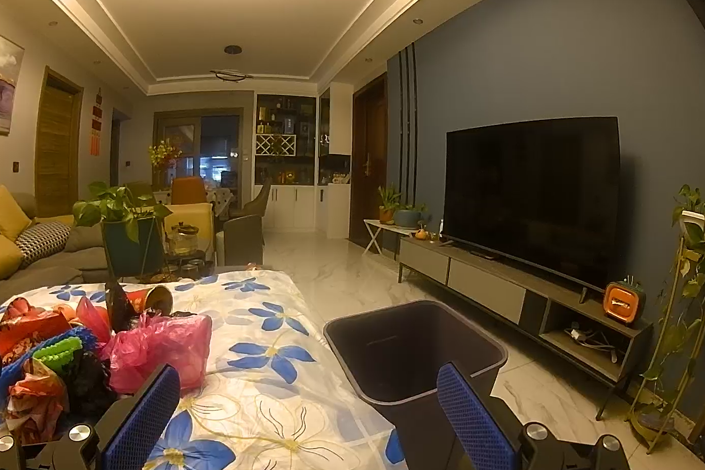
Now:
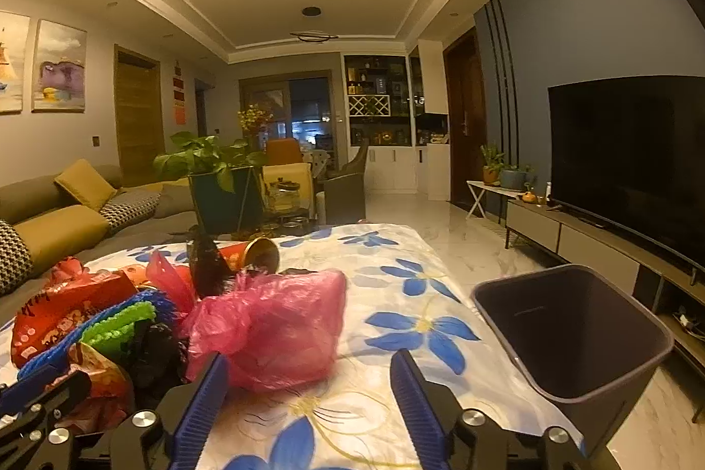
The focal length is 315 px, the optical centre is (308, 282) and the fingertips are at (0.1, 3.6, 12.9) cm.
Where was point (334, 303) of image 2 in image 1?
[202, 337]
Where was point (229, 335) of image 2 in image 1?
[136, 354]
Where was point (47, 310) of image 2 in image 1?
[7, 337]
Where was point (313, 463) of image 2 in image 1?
[191, 437]
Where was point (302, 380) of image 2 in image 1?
[183, 387]
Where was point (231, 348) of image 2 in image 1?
[137, 363]
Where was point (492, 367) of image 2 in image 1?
[319, 380]
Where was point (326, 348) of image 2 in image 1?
[198, 367]
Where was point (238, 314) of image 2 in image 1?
[141, 343]
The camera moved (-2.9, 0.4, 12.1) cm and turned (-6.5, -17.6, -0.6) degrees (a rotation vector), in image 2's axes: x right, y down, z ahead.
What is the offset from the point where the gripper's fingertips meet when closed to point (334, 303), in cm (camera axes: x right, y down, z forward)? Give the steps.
In image 1: (202, 337)
Lens distortion: too large to triangulate
Depth ≈ 23.1 cm
Right of the camera = (x − centre x) × depth ÷ focal length = (334 − 308) × 23.1 ÷ 315 = 1.9 cm
Down from the camera = (y − centre y) × depth ÷ focal length = (303 − 282) × 23.1 ÷ 315 = 1.5 cm
From the fingertips = (right, down, depth) − fingertips = (1.9, 1.5, 23.1) − (0.1, 3.6, 12.9) = (1.8, -2.1, 10.2) cm
Between the fingers? no
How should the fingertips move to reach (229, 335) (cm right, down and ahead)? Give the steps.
In image 1: (136, 354)
Lens distortion: too large to triangulate
Depth ≈ 18.0 cm
Right of the camera ≈ -4.7 cm
Down from the camera ≈ 3.1 cm
From the fingertips = (right, down, depth) − fingertips = (-4.7, 3.1, 18.0) − (0.1, 3.6, 12.9) = (-4.8, -0.5, 5.1) cm
Between the fingers? no
